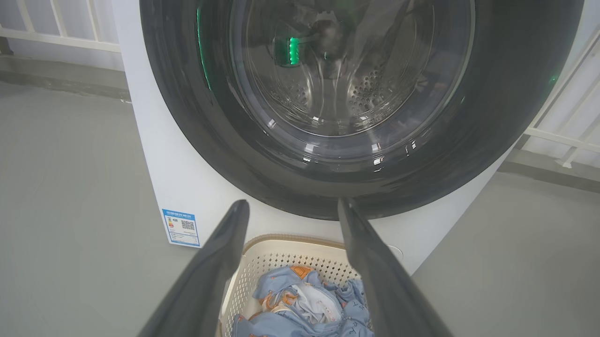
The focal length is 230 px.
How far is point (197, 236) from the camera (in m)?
0.500
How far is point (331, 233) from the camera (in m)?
0.464
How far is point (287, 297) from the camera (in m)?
0.406
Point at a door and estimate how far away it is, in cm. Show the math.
Position in the image: (491, 116)
Edge pixels: (169, 110), (537, 110)
Size in pixels = 537 - 169 = 368 px
Physical size ~ 44.3 cm
Distance = focal length * physical size / size in pixels = 230 * 44.3 / 368 = 27.7 cm
